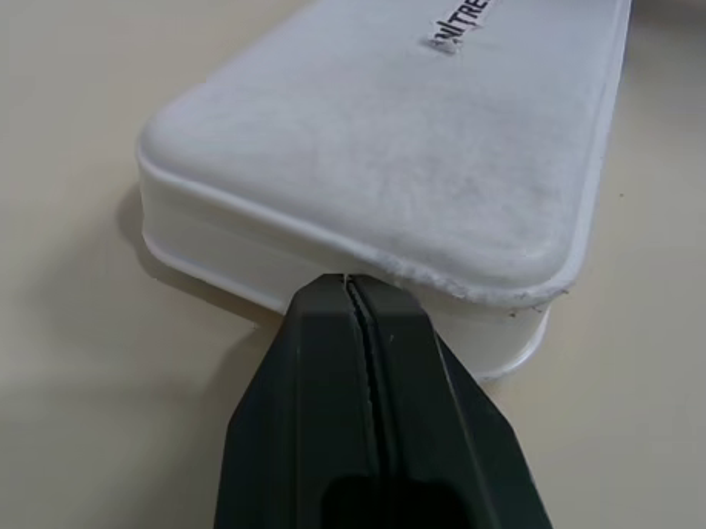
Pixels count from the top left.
So how far away from us is the spot at pixel (296, 297) in this picture? In inches, please. Number only. Answer: 3.1
How much distance separates the camera from the spot at pixel (426, 168)? In inches, please. Number only. Answer: 4.4
How far off is the spot at pixel (520, 96) from whoever took this picture? In inches, please. Number only. Answer: 5.4
Which one is farther, camera-wise: the spot at pixel (323, 326) or the spot at pixel (519, 102)? Answer: spot at pixel (519, 102)
how about the spot at pixel (191, 119), is it farther than 2 inches from the camera
(yes/no) Answer: yes
So how far away from us is the spot at pixel (211, 86) in this picture? In inches, please. Number only. Answer: 4.8
